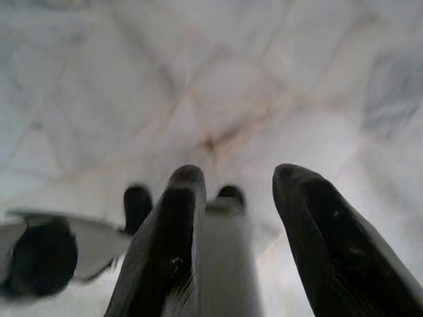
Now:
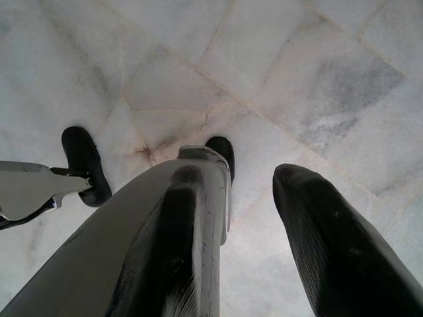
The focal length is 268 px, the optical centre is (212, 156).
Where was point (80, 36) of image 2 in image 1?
[149, 40]
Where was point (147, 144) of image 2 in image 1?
[210, 137]
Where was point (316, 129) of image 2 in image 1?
[376, 118]
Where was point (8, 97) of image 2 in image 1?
[80, 96]
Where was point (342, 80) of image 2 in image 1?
[399, 72]
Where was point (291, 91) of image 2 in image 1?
[349, 83]
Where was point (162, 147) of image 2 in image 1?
[225, 139]
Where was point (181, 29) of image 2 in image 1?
[242, 31]
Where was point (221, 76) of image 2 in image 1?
[280, 72]
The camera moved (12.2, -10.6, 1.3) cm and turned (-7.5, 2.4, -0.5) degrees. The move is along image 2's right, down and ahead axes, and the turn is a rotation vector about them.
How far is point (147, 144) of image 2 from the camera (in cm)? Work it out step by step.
In image 1: (210, 137)
Lens distortion: small
Corrected for the turn = (210, 137) rotated by (7.5, -2.4, 0.5) degrees = (199, 101)
Disparity in x = 199 − 147 = 52 px
Pixels from centre = 199 − 212 = -13 px
Depth = (focal length × move right − pixels from centre × move ahead) ÷ disparity = (268 × 12.2 − (-13) × 1.3) ÷ 52 = (3269.6 − (-16.9)) ÷ 52 = 3286.5 ÷ 52 = 63.2 cm
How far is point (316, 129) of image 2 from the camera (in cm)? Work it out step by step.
In image 1: (376, 118)
Lens distortion: small
Corrected for the turn = (376, 118) rotated by (7.5, -2.4, 0.5) degrees = (366, 84)
Disparity in x = 366 − 316 = 50 px
Pixels from centre = 366 − 212 = 154 px
Depth = (focal length × move right − pixels from centre × move ahead) ÷ disparity = (268 × 12.2 − 154 × 1.3) ÷ 50 = (3269.6 − 200.2) ÷ 50 = 3069.4 ÷ 50 = 61.4 cm
